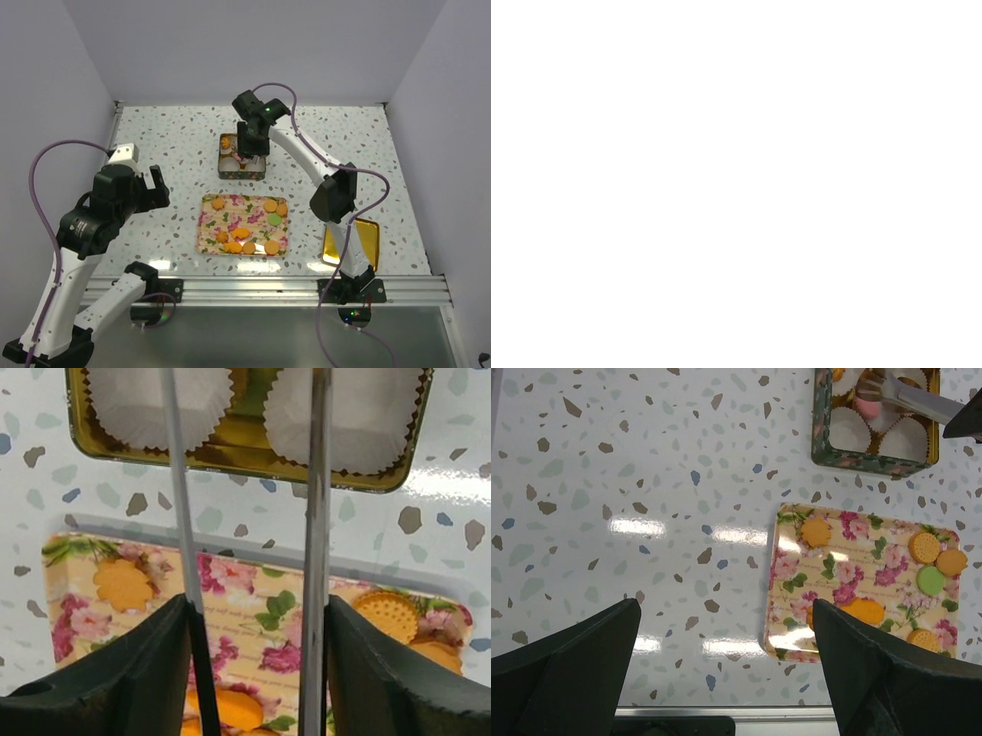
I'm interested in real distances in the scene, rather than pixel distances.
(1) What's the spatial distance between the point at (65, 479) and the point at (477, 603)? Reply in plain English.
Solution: The segment joining the point at (65, 479) and the point at (477, 603) has a length of 29 centimeters.
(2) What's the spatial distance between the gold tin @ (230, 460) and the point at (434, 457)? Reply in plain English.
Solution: The distance separating the gold tin @ (230, 460) and the point at (434, 457) is roughly 12 centimeters.
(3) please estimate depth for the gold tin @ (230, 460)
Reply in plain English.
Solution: The gold tin @ (230, 460) has a depth from the camera of 23 centimeters.
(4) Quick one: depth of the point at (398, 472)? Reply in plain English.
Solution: From where the picture was taken, the point at (398, 472) is about 22 centimeters away.
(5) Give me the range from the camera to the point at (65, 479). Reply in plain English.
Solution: Looking through the camera, the point at (65, 479) is about 30 centimeters away.
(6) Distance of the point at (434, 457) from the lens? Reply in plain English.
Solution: The camera is separated from the point at (434, 457) by 26 centimeters.
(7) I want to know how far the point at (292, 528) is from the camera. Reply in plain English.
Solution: Seen from the camera, the point at (292, 528) lies at a depth of 29 centimeters.
